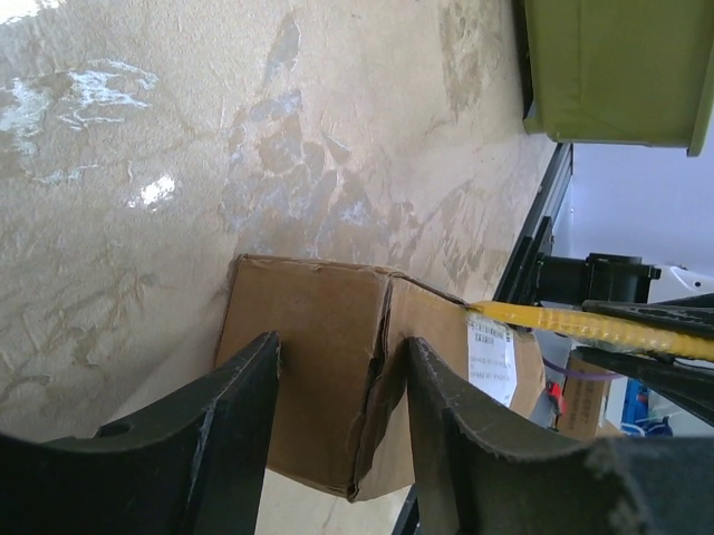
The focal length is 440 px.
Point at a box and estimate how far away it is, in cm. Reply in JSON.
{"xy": [343, 318], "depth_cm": 13.8}
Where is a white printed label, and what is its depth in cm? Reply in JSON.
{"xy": [492, 353], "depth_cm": 20.6}
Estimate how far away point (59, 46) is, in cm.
11.2
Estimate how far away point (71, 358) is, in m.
0.124
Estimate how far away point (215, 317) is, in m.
0.166
